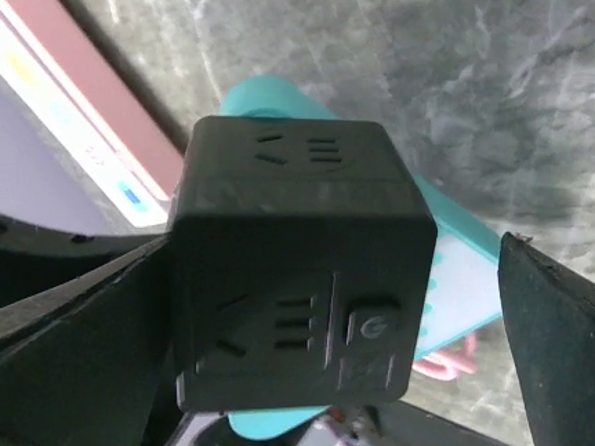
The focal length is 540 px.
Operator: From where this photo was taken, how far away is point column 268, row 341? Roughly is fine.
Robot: 0.13 metres.
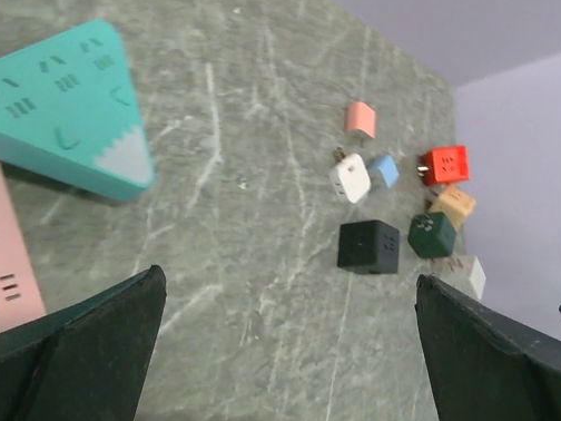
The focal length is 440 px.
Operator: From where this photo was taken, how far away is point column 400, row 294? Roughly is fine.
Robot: 0.67 metres.
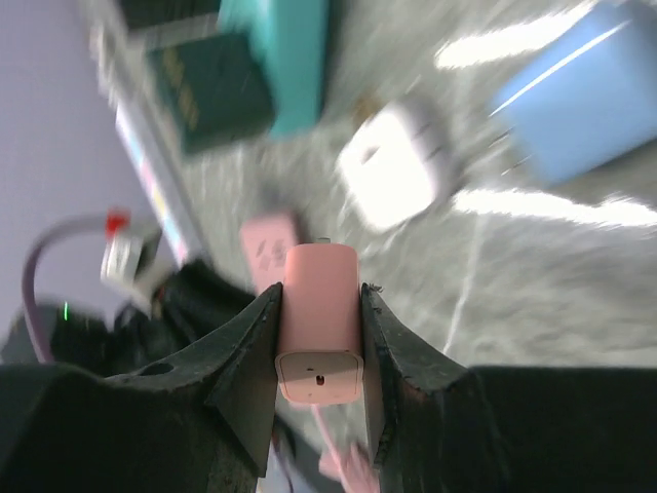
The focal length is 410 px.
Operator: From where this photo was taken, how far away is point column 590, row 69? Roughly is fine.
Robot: 0.12 metres.
